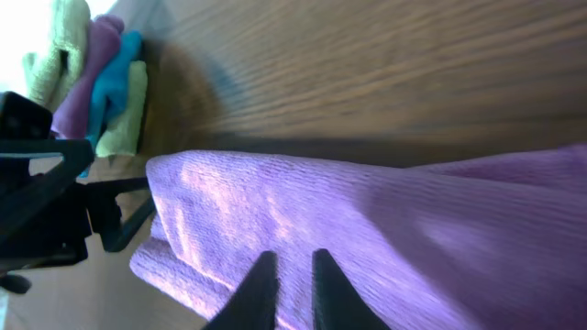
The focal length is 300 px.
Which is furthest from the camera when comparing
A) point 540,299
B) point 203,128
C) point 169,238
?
point 203,128

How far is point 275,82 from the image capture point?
0.675 feet

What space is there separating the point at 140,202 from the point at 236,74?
0.18 metres

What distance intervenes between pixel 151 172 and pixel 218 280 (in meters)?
0.10

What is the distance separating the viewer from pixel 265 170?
154mm

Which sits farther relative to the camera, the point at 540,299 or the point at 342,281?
the point at 540,299

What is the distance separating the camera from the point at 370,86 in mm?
158

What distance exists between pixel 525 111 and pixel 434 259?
0.220 ft

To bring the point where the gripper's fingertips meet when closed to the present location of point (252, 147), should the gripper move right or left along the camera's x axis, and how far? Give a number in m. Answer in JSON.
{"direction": "left", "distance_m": 0.027}

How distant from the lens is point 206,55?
0.27 metres

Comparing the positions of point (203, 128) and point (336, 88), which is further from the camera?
point (203, 128)

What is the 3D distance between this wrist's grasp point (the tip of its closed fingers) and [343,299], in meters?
0.03

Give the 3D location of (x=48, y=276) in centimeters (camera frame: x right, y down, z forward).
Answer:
(-42.4, 19.7, 51.5)

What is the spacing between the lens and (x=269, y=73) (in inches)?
8.32

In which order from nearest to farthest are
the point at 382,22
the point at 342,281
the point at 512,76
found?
the point at 342,281
the point at 512,76
the point at 382,22

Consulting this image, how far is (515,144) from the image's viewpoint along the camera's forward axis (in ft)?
0.37

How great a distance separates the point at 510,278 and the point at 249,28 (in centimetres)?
22.4

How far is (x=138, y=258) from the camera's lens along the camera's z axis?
0.756 feet

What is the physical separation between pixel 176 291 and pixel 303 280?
10.5 centimetres

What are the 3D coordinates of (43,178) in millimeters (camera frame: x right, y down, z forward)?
(-137, 8, 163)

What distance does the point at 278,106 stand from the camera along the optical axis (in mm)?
200

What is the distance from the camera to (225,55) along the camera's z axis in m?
0.25

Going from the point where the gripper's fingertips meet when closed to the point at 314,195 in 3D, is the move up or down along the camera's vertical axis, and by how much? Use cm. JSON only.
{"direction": "up", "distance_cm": 2.0}

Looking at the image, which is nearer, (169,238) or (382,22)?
(382,22)

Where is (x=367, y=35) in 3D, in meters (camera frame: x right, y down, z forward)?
(0.042, -0.071, 0.163)

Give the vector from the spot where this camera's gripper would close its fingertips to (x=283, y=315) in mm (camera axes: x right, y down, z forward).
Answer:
(-3, 40, 51)

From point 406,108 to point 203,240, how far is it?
144 millimetres
